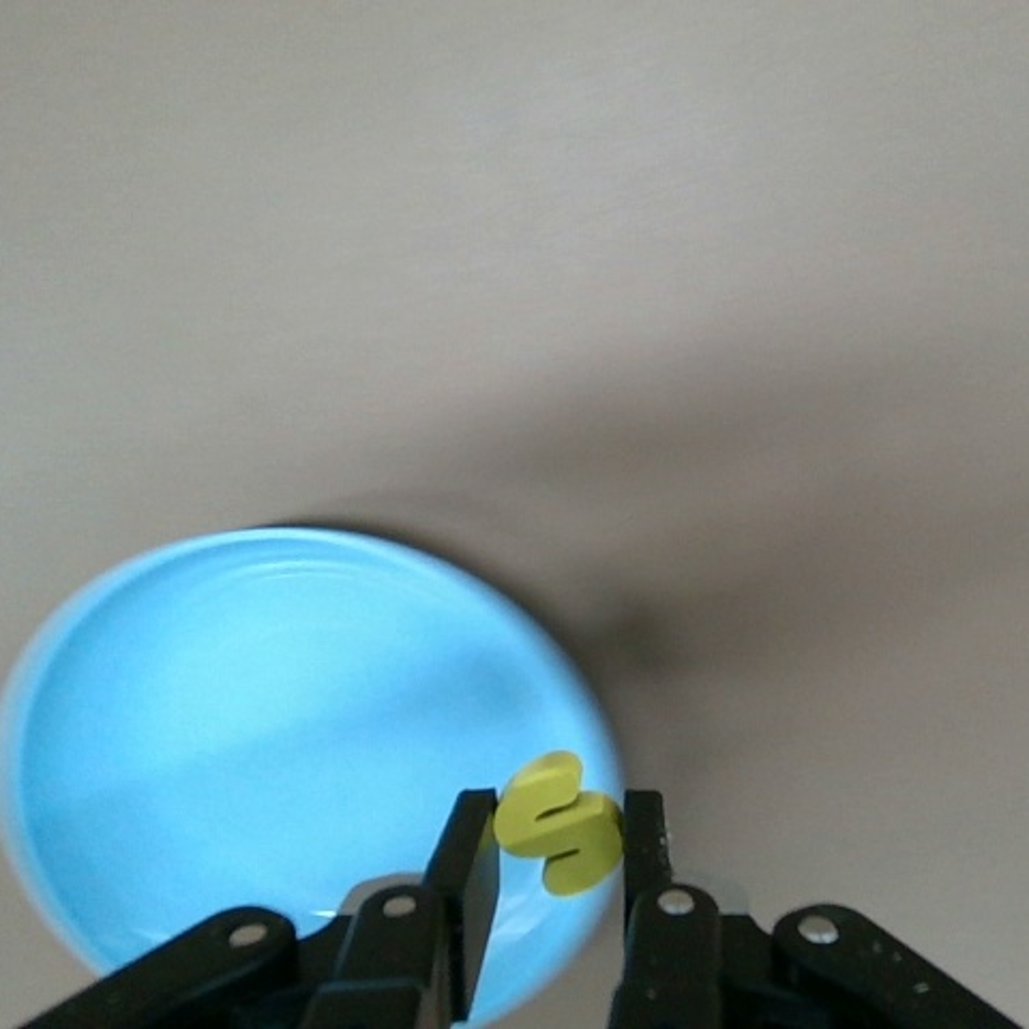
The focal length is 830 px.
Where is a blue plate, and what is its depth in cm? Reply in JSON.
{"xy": [256, 712], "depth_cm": 28.1}
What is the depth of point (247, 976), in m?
0.103
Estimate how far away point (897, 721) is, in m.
0.292
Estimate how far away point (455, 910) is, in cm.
12.6
